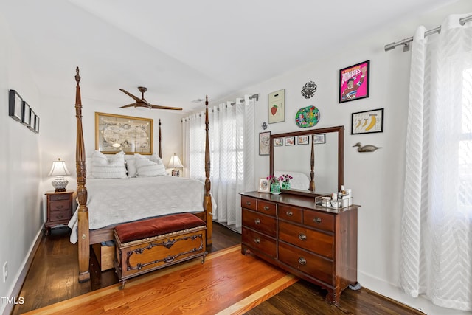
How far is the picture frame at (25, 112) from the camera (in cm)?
243.4
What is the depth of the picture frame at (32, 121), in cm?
283.0
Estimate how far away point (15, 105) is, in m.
1.93
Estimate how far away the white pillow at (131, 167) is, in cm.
421.5
